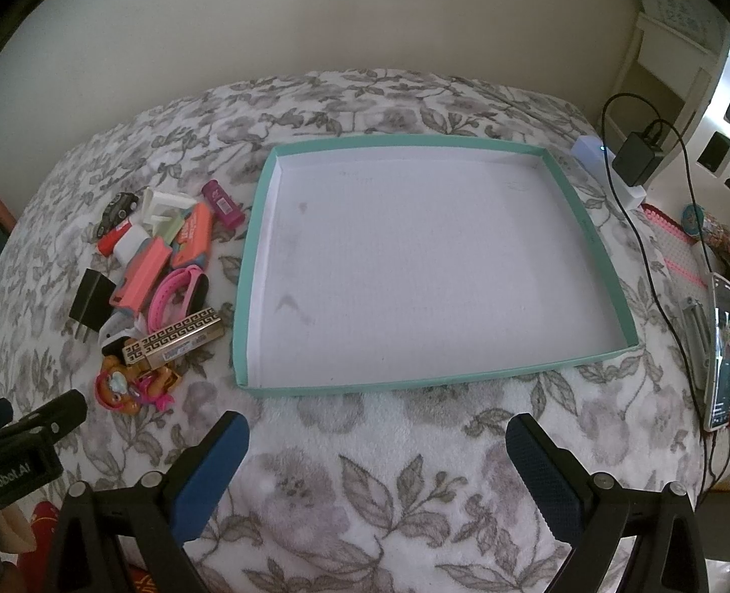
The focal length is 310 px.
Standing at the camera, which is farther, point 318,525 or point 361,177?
point 361,177

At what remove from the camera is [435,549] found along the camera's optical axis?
141mm

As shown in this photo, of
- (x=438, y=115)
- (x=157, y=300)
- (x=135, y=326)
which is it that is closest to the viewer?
(x=135, y=326)

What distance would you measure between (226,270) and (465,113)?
352 millimetres

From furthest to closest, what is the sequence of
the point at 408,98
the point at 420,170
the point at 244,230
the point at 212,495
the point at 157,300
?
1. the point at 408,98
2. the point at 420,170
3. the point at 244,230
4. the point at 157,300
5. the point at 212,495

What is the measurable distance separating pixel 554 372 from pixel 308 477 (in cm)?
18.6

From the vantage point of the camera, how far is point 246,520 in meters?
0.151

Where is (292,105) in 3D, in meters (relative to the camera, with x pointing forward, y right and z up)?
(0.371, -0.103, 0.271)

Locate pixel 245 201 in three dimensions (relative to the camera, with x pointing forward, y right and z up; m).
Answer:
(0.280, -0.118, 0.095)

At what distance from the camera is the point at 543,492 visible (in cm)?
6.6

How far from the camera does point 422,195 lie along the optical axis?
0.879 feet

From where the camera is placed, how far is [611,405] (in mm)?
175

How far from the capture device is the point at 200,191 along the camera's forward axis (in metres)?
0.296

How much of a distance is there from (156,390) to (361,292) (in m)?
0.169

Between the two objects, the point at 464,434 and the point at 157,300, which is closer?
the point at 464,434

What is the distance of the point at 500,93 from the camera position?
0.394m

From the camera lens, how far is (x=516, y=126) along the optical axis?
0.339 m

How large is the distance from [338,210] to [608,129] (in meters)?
0.592

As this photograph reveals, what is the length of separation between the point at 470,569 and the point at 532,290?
0.688ft

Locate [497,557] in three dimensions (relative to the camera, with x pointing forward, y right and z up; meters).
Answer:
(0.133, 0.086, -0.167)

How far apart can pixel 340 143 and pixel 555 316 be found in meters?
0.247

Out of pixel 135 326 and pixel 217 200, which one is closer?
pixel 135 326

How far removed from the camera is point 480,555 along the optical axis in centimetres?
13.6
